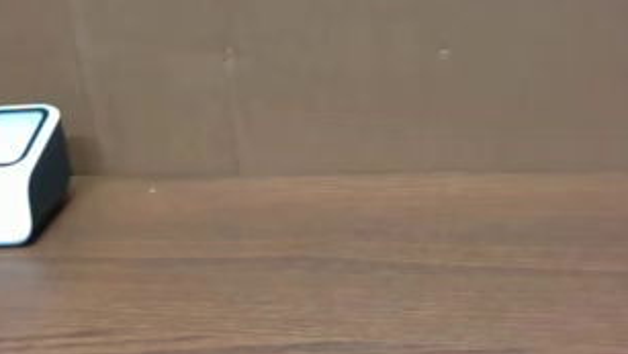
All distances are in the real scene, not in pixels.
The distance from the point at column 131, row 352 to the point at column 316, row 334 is 0.12 meters.
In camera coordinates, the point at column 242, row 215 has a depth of 0.58 meters.
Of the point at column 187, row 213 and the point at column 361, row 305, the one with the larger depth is the point at column 187, row 213.
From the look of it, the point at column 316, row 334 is 0.42 meters from the camera.
